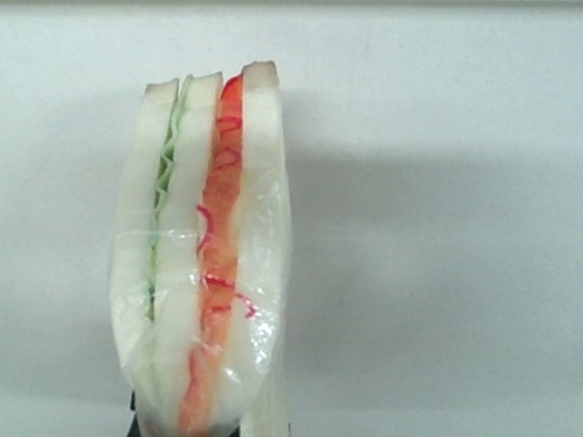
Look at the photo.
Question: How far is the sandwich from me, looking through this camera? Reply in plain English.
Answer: Approximately 14.1cm.

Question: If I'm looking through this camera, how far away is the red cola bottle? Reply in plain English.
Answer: The camera can't see the red cola bottle from here.

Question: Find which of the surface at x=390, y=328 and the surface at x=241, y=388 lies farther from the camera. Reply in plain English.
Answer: I think the surface at x=390, y=328.

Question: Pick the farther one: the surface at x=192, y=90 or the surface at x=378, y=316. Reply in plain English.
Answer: That would be the surface at x=378, y=316.

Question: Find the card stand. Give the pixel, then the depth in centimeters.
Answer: I don't see the card stand anywhere in the frame.

